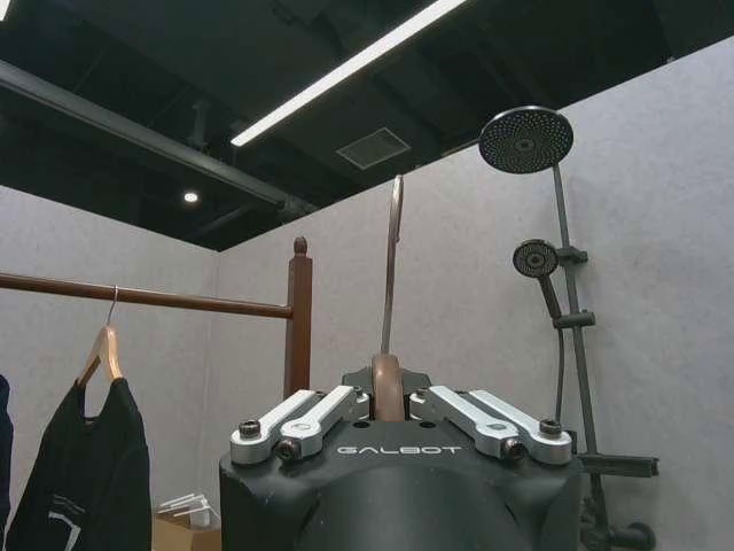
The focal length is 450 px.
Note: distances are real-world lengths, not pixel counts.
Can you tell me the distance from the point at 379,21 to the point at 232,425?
2926 millimetres

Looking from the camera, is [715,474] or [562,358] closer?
[715,474]

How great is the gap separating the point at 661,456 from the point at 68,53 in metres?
5.014

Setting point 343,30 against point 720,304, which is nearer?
point 720,304

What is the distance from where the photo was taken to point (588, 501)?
41.86 inches

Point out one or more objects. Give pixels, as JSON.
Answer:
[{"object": "wire hook", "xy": [393, 260]}]

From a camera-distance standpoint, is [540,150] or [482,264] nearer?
[540,150]

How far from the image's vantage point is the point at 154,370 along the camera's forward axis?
2.363 metres

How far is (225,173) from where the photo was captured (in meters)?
4.519

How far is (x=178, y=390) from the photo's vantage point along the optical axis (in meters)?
2.434

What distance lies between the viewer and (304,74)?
3.548 m

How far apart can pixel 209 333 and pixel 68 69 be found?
3246mm

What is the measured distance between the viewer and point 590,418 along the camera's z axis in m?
1.159

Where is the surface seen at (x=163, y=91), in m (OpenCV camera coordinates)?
(-1.922, -1.815, 4.333)

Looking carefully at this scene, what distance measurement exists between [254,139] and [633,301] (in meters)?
3.726

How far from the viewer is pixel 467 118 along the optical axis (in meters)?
4.054

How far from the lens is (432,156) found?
442.3cm

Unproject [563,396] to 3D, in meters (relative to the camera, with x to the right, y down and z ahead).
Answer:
(0.574, 0.336, 1.268)
